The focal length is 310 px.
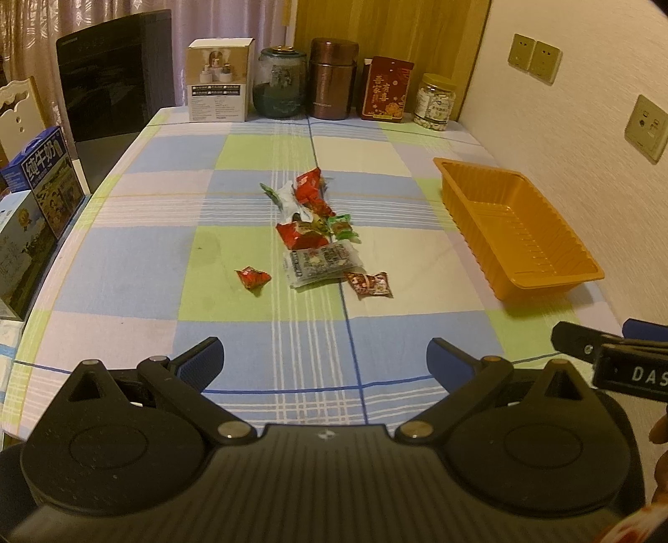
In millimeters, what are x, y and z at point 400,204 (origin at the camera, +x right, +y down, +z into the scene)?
(119, -95, 476)

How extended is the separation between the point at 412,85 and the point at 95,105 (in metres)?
0.940

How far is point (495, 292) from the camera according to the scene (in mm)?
358

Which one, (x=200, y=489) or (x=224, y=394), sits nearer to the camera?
(x=200, y=489)

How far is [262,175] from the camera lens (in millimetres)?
492

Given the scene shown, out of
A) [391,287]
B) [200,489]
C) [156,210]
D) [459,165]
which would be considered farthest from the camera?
[459,165]

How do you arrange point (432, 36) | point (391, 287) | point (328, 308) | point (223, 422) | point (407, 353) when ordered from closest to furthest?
point (223, 422) < point (407, 353) < point (328, 308) < point (391, 287) < point (432, 36)

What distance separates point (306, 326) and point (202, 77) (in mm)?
569

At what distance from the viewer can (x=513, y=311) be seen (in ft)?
1.134

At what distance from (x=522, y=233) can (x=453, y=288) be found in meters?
0.227

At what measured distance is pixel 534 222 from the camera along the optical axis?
18.05 inches

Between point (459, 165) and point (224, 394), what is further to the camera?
point (459, 165)

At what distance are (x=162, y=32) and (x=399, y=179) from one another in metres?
0.878

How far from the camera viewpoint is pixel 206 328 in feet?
0.955

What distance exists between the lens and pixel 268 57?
0.564 m

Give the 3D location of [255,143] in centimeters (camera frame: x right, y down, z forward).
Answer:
(-13.6, -23.6, 56.9)

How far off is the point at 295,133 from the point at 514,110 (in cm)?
52.7

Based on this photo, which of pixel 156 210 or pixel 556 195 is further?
pixel 556 195

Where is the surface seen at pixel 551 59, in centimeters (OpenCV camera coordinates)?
(47.9, -43.2, 41.6)

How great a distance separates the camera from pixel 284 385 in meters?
0.264

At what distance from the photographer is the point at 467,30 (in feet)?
1.979

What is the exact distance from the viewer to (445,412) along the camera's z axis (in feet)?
0.213

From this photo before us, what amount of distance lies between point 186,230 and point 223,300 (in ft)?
0.424
